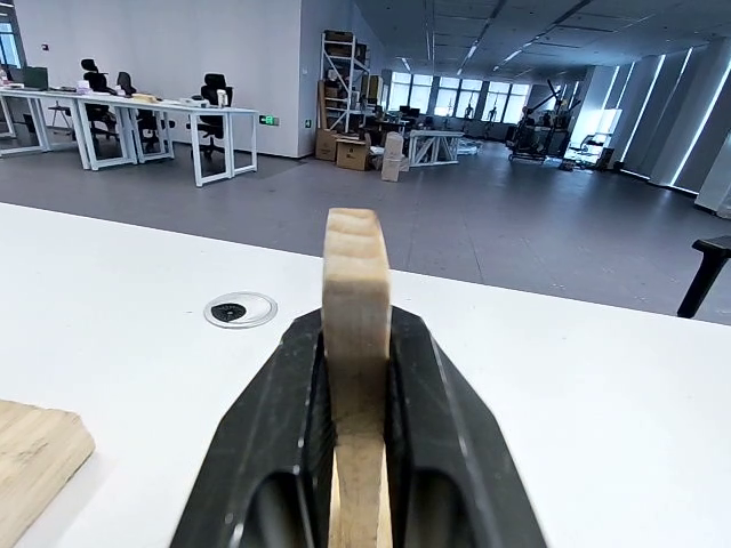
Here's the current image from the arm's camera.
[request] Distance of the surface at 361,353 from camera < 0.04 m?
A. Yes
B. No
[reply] B
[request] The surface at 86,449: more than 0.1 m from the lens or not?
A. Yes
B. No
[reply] A
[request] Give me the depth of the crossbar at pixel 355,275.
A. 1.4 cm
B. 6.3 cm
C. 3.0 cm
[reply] B
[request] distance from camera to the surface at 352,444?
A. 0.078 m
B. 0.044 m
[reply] A
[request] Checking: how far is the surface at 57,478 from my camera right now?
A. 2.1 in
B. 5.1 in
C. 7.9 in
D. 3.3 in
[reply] B
